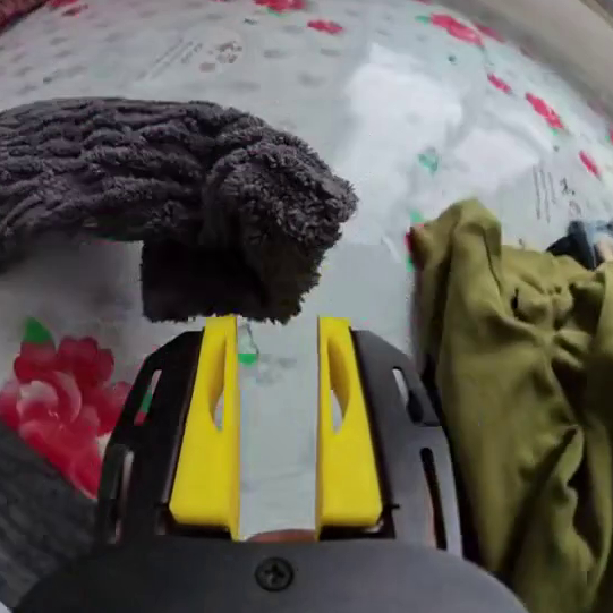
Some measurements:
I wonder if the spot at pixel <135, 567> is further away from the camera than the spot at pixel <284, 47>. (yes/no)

no

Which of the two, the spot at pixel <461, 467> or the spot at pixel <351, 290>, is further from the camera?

the spot at pixel <351, 290>

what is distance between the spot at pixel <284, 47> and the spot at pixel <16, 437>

85.8cm

